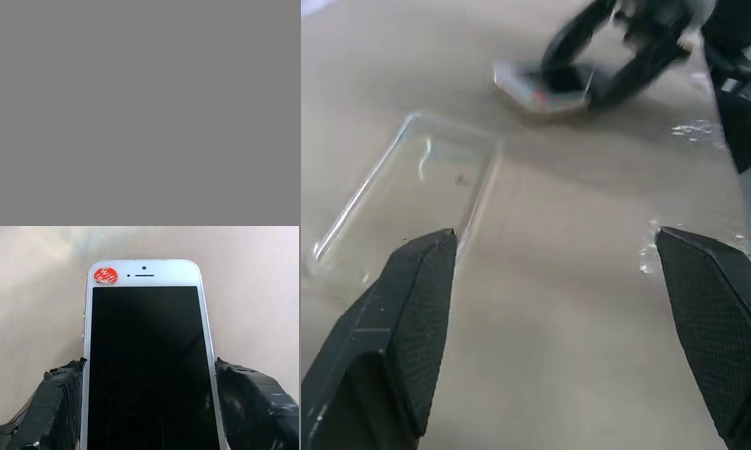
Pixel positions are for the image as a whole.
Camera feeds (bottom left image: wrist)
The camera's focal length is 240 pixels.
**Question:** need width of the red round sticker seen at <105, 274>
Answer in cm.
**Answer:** 1.3

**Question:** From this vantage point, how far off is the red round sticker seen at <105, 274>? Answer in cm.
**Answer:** 12.5

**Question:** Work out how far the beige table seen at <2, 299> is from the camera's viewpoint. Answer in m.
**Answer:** 0.136

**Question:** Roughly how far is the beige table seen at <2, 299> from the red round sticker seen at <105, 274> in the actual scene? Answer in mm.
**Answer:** 63

